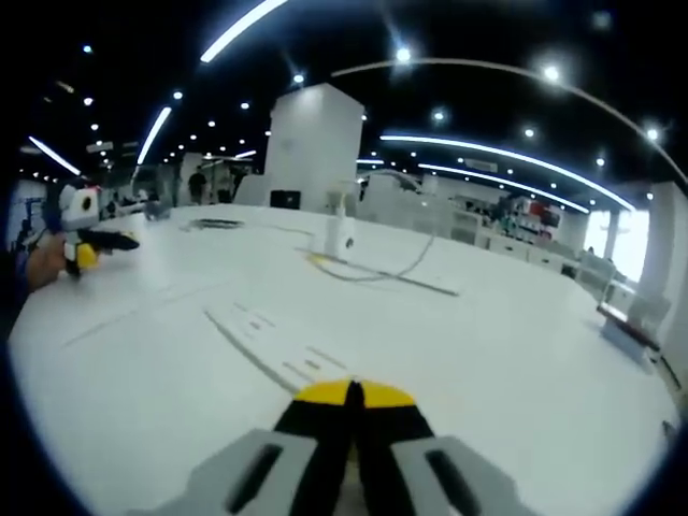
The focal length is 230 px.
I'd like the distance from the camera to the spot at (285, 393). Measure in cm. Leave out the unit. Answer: 11.3
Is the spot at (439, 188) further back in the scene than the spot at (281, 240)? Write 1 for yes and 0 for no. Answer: 1
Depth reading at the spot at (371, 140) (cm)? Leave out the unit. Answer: 489.7
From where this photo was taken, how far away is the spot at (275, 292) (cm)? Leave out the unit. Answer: 23.2
